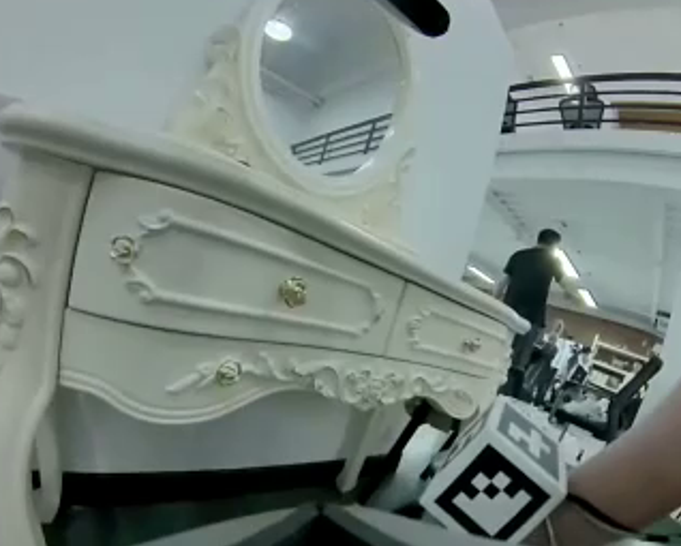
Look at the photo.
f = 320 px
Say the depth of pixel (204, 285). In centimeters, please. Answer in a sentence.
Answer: The range from the camera to pixel (204, 285) is 27.5 cm.
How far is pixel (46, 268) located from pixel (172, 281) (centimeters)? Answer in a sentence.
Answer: The real-world distance between pixel (46, 268) and pixel (172, 281) is approximately 11.1 cm.
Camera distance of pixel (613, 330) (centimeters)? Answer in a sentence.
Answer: Relative to the camera, pixel (613, 330) sits at a depth of 541.1 cm.
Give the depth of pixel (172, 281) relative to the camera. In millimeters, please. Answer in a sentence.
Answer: In camera coordinates, pixel (172, 281) has a depth of 256 mm.
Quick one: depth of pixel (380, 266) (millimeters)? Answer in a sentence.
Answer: The z-distance from the camera to pixel (380, 266) is 437 mm.
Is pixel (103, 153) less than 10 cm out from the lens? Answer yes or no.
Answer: No.
